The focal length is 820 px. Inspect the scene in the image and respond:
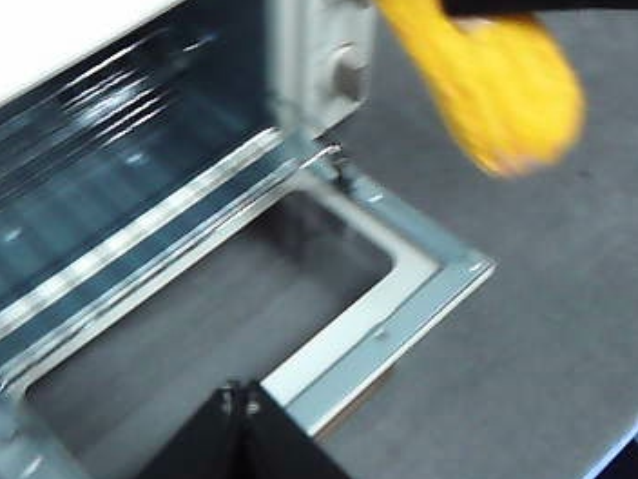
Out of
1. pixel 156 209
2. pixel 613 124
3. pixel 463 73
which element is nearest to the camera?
pixel 463 73

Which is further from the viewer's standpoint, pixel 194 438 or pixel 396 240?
pixel 396 240

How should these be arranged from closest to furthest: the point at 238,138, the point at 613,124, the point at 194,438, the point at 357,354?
the point at 194,438
the point at 357,354
the point at 238,138
the point at 613,124

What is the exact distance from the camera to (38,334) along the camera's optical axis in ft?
1.487

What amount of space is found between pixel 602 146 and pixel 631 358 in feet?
0.556

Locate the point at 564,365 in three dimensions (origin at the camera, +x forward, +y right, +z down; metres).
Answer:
(0.500, 0.143, 0.074)

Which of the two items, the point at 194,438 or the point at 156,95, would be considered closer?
the point at 194,438

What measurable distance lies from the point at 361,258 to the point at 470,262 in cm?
7.9

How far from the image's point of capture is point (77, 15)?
0.367 meters

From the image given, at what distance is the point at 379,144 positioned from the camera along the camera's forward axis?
1.969ft

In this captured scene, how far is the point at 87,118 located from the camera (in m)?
0.556

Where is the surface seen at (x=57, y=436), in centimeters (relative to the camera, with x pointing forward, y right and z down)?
(45.8, -14.9, 11.2)

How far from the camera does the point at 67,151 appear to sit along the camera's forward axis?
548 mm

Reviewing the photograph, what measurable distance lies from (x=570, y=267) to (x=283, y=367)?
0.682ft

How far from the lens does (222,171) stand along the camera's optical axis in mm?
519

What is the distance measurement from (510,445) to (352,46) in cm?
25.7

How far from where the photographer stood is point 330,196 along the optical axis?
0.525 metres

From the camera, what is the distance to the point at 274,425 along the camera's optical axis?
0.366 feet

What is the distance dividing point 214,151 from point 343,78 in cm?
10.0

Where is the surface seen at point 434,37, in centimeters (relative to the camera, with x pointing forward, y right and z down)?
(18.5, 2.5, -4.5)

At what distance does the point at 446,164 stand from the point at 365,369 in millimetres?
202

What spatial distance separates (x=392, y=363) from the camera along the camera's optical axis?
17.81 inches

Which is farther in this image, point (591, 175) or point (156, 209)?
point (591, 175)
